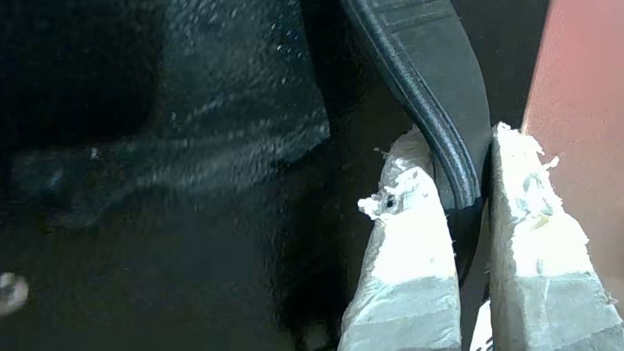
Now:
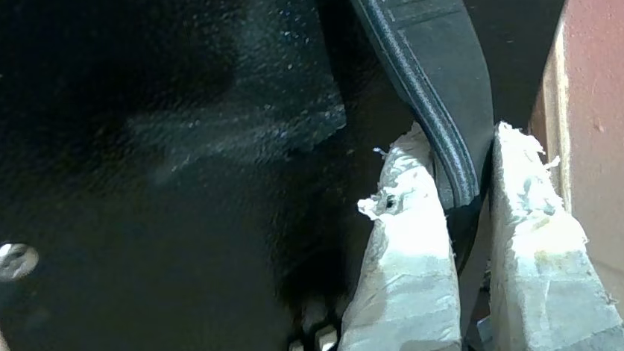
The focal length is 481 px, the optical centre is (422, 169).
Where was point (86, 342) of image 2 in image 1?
on the gripper
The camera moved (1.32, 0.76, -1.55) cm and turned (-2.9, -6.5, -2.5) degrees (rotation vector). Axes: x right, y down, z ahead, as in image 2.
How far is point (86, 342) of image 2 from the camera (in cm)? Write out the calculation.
Same point in image 1: it moves with the camera, so can't triangulate
Depth ≈ 10.1 cm
